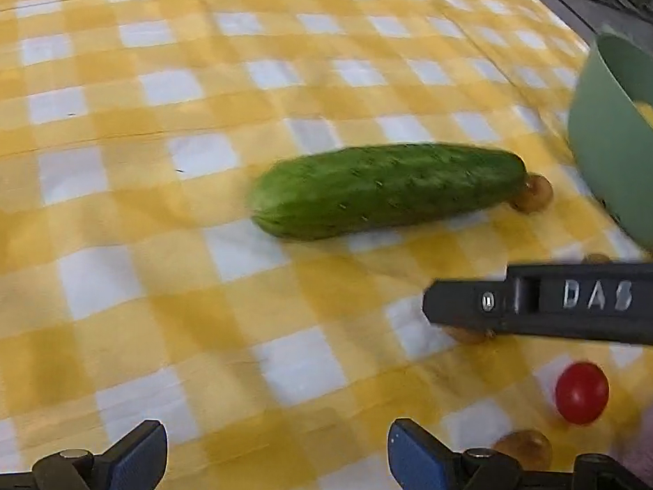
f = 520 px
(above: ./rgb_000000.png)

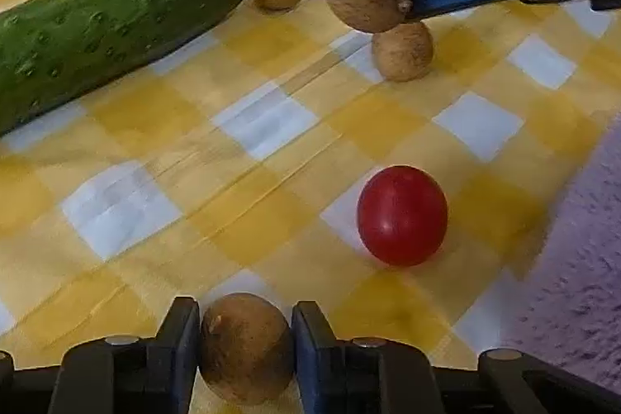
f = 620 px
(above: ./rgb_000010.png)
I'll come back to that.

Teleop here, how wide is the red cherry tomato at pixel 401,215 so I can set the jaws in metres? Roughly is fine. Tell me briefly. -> Around 0.03 m, I'd say.
